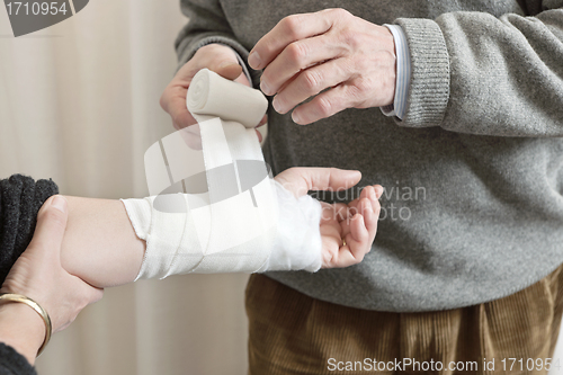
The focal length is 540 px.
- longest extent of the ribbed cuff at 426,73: 100 mm
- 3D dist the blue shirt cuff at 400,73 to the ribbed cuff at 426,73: 24 mm
